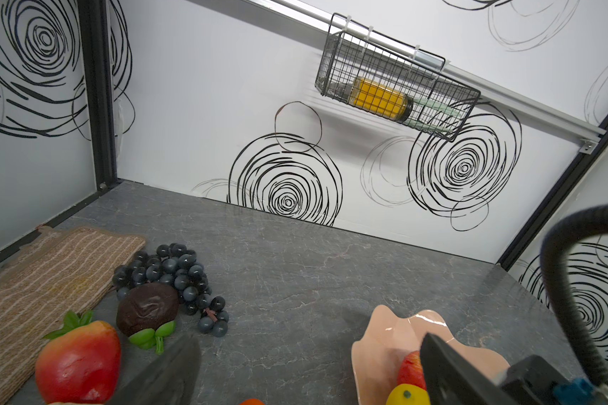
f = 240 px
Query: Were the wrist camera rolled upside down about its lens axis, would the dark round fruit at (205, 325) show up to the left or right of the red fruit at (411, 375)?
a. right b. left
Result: a.
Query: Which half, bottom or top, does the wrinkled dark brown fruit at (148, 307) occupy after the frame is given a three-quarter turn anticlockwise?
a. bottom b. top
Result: b.
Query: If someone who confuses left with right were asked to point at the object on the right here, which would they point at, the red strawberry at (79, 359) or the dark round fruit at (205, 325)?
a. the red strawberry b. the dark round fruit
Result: a.
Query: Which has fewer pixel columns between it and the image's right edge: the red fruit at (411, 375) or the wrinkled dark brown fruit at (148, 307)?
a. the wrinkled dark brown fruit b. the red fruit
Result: b.
